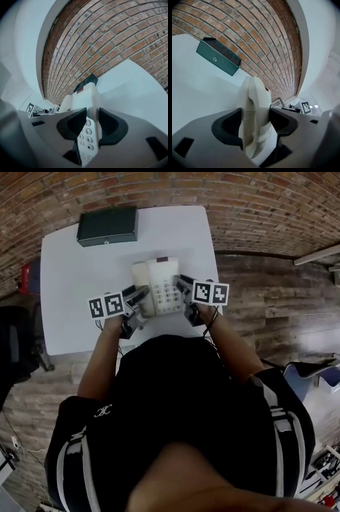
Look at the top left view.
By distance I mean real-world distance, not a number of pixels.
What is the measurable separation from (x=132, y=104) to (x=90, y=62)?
0.41m

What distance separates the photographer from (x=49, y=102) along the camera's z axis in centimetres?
222.1

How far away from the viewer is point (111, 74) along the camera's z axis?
12.73 inches

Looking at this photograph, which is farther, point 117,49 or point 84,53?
point 84,53

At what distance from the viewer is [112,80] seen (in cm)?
28.1

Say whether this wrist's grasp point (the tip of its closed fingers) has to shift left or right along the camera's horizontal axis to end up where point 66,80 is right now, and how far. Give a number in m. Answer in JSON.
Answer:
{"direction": "left", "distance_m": 0.252}

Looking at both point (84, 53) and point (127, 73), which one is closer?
point (127, 73)

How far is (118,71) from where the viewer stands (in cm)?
27.8

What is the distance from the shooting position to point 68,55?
1.465 feet

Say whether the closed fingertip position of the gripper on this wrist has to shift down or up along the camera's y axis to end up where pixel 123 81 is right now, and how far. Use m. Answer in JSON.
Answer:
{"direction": "up", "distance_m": 0.064}

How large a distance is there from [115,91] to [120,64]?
0.796 feet

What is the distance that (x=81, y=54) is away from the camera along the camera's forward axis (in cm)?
39.6

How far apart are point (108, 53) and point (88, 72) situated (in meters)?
0.24

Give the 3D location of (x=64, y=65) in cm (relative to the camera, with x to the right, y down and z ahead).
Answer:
(-22.4, -20.7, 53.9)

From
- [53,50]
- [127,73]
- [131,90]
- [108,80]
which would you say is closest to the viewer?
[131,90]

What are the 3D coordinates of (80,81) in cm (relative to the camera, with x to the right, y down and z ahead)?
(-4.2, -2.6, 60.4)

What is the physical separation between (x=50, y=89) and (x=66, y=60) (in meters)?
1.00

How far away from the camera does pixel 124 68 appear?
9.72 inches

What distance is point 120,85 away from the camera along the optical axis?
0.20m

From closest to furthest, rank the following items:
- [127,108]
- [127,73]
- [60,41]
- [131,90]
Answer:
[127,108] → [131,90] → [127,73] → [60,41]

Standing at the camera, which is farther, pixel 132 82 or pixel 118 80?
pixel 118 80

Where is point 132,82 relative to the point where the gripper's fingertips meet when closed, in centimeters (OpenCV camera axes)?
(19.9, -5.8, 5.0)

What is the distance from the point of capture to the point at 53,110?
1.74m

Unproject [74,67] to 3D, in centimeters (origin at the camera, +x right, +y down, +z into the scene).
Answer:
(-9.6, -17.0, 50.4)

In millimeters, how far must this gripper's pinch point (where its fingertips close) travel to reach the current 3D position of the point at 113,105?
137

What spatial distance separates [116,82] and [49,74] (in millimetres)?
925

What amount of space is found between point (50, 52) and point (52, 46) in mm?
77
